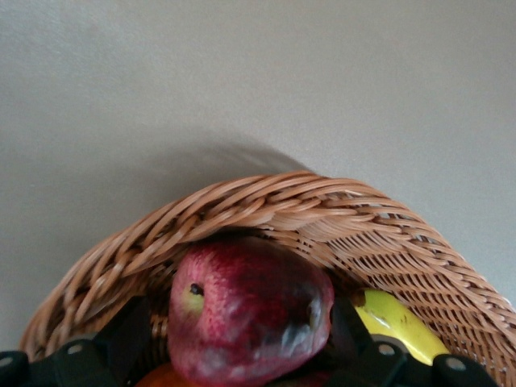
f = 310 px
On a mirror-reversed display of this view, which side of the banana would the apple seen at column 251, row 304 show up on, right or left?
right
From the camera's view, which side of the banana should you push, right or left, to slide it toward the apple?
right
